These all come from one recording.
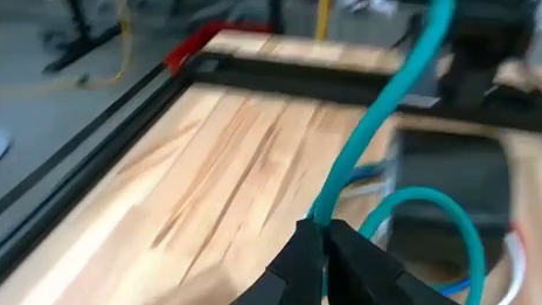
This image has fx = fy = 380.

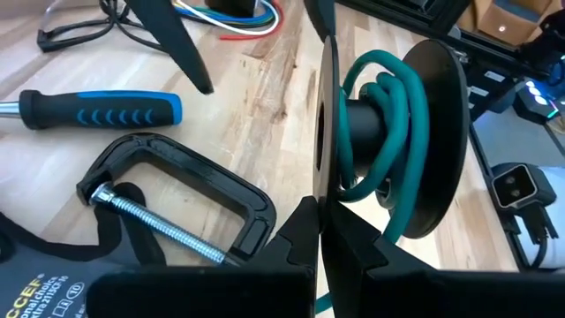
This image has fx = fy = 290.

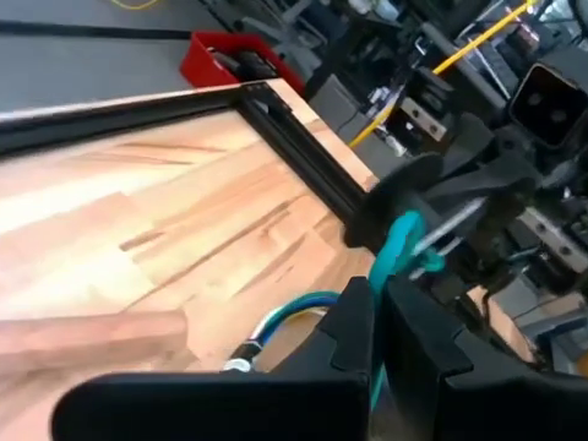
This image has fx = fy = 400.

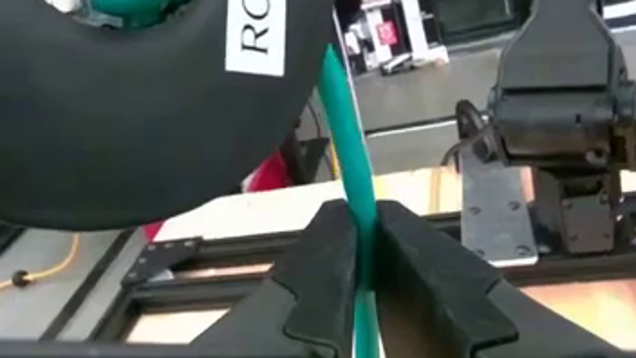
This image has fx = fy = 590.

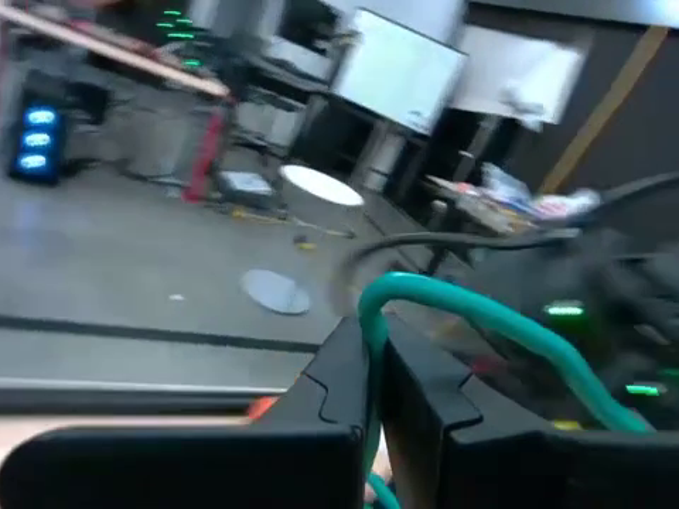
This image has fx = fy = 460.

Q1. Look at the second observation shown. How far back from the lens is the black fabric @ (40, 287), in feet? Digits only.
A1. 0.5

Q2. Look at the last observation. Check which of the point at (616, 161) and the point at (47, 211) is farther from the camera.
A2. point at (616, 161)

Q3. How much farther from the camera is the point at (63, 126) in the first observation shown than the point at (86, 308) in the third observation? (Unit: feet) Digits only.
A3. 5.5

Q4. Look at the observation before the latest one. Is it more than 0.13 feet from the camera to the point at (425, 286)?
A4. yes

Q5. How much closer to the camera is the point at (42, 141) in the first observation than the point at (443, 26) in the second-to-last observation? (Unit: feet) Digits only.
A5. 4.3

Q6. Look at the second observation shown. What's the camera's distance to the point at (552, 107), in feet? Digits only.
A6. 7.2

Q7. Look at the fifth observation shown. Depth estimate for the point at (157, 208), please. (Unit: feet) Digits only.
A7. 9.1

